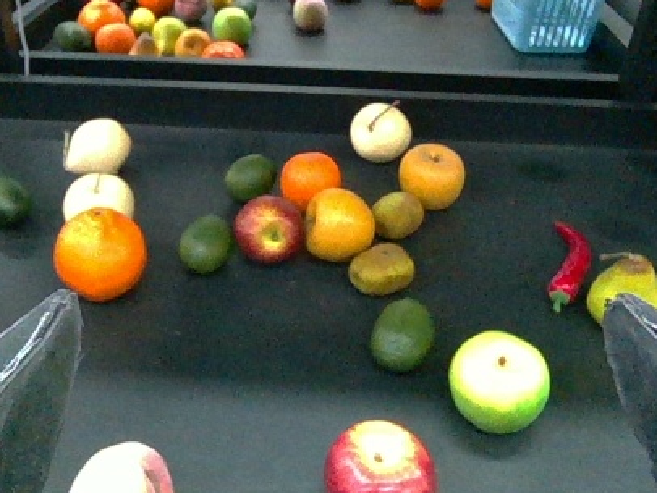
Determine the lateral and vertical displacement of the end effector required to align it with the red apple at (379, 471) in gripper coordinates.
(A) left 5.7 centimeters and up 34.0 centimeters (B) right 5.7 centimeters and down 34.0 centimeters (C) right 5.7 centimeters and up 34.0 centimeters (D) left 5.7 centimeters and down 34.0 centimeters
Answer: B
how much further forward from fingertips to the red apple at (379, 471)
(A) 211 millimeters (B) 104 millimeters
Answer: A
